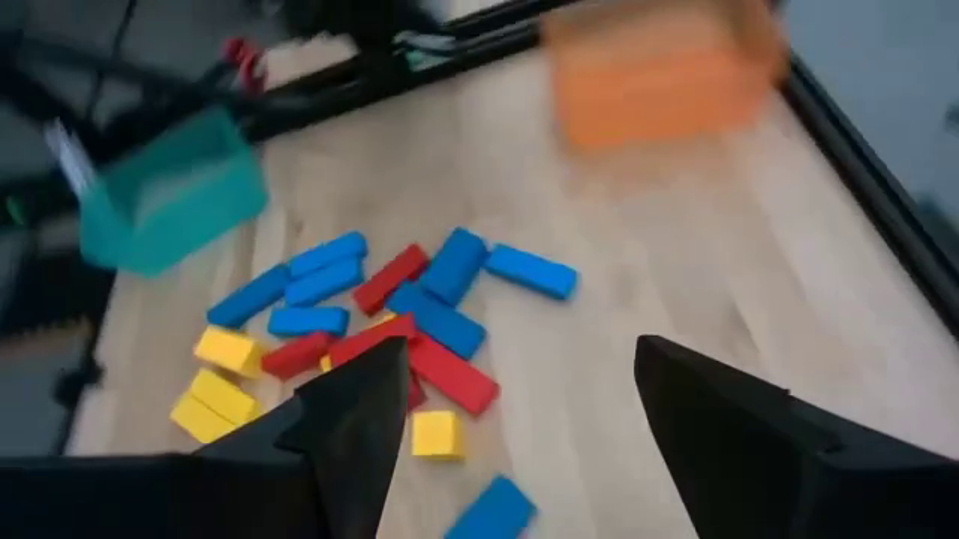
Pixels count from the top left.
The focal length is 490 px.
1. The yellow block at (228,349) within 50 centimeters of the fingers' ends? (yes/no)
yes
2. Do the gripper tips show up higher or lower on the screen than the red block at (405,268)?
lower
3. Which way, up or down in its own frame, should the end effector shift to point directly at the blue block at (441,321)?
down
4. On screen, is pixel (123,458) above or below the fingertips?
below
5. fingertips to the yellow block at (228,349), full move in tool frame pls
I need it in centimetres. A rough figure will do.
left: 23 centimeters, down: 16 centimeters and forward: 28 centimeters
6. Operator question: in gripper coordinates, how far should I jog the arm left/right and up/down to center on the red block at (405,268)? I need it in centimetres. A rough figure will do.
left: 8 centimeters and down: 9 centimeters
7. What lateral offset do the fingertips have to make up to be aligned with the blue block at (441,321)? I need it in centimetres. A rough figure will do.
left: 4 centimeters
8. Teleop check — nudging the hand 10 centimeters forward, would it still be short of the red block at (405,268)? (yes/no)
yes
